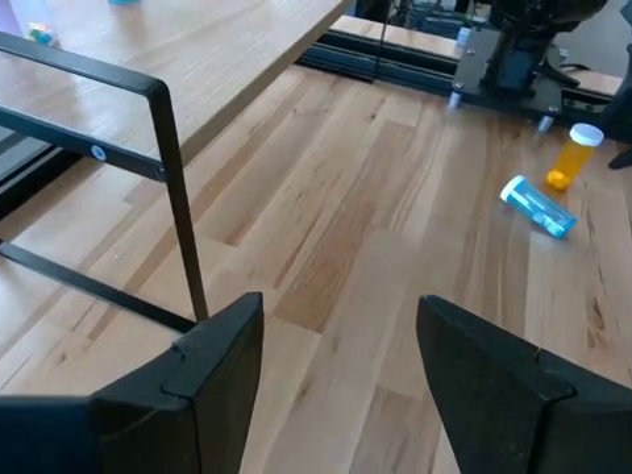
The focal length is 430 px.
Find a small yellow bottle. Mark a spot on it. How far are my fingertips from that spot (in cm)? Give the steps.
Where the fingertips would meet: pixel (349, 315), depth ≈ 11.0 cm
Small yellow bottle: pixel (586, 136), depth ≈ 37.6 cm
Forward = object depth - fingertip depth = 37.6 - 11.0 = 26.6 cm
Right of the fingertips ≈ 23.6 cm
Down from the fingertips ≈ -11.2 cm
Distance = sqrt(forward^2 + right^2 + down^2) = sqrt(26.6^2 + 23.6^2 + (-11.2)^2) = 37.3 cm
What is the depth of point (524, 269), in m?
0.34
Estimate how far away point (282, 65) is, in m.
0.26
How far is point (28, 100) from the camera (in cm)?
19.9
